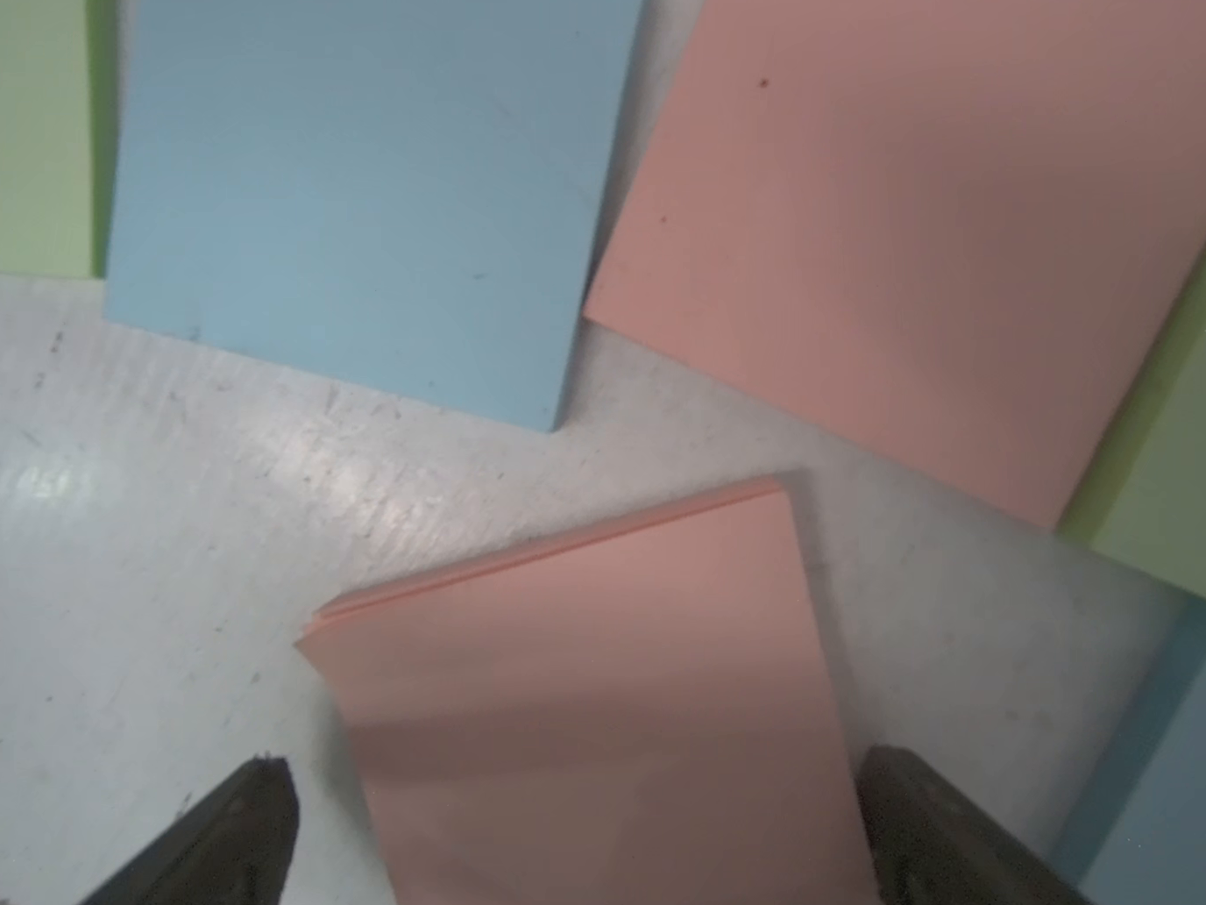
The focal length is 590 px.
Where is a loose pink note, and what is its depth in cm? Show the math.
Pixel: (591, 711)
Opposite edges: (371, 823), (839, 707)
Apparent size = √((839 - 371)² + (823 - 707)²) = 482 px
Real size ≈ 7.7 cm
Distance from the camera = focal length × real size / apparent size = 590 × 7.7 / 482 = 9.4 cm
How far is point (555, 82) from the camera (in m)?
0.087
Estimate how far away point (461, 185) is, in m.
0.090
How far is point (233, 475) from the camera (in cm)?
10.3
